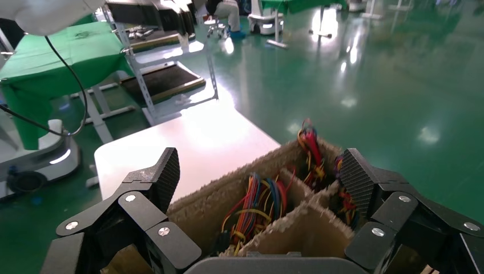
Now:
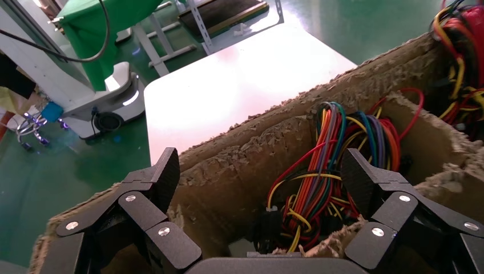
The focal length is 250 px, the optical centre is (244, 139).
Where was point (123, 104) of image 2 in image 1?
[50, 162]
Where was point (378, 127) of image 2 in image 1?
[275, 185]
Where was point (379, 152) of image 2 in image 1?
[276, 199]
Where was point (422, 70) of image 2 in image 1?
[296, 156]
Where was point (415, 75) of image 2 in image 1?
[293, 159]
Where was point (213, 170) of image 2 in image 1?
[191, 212]
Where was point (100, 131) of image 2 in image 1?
[15, 192]
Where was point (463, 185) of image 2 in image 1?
[308, 211]
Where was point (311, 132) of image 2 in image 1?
[243, 189]
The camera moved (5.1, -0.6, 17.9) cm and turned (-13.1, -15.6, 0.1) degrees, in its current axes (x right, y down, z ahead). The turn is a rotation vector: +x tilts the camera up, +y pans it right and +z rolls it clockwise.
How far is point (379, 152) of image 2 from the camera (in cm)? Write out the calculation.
In image 1: (276, 199)
Lens distortion: small
With the camera's turn undone = (276, 199) rotated by (13.1, 15.6, -0.1) degrees = (348, 143)
Parallax in x = 348 - 379 = -31 px
Pixels from centre = 348 - 244 = 104 px
Depth = (focal length × move right - pixels from centre × move ahead) / parallax = (250 × 5.1 - 104 × 17.9) / (-31) = (1275 - 1861.6) / (-31) = -586.6 / (-31) = 18.9 cm
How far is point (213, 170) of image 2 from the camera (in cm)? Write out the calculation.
In image 1: (191, 212)
Lens distortion: small
With the camera's turn undone = (191, 212) rotated by (13.1, 15.6, -0.1) degrees = (261, 152)
Parallax in x = 261 - 213 = 48 px
Pixels from centre = 261 - 244 = 17 px
Depth = (focal length × move right - pixels from centre × move ahead) / parallax = (250 × 5.1 - 17 × 17.9) / 48 = (1275 - 304.3) / 48 = 970.7 / 48 = 20.2 cm
